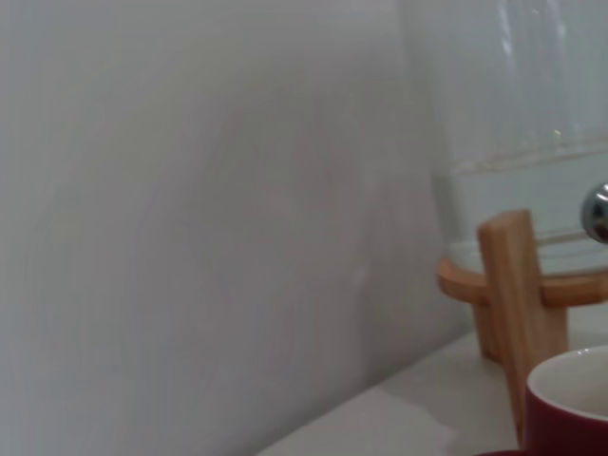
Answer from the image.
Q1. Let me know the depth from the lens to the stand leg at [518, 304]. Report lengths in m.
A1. The depth is 0.277 m.

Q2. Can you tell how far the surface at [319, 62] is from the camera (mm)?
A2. Roughly 434 mm from the viewpoint.

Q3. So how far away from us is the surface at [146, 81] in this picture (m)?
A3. The depth is 0.357 m.

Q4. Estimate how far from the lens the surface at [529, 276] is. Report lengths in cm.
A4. Somewhere near 28.4 cm.

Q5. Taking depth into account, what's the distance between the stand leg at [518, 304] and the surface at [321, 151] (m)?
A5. Roughly 0.204 m.

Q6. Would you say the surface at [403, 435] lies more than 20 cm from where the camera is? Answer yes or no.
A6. yes

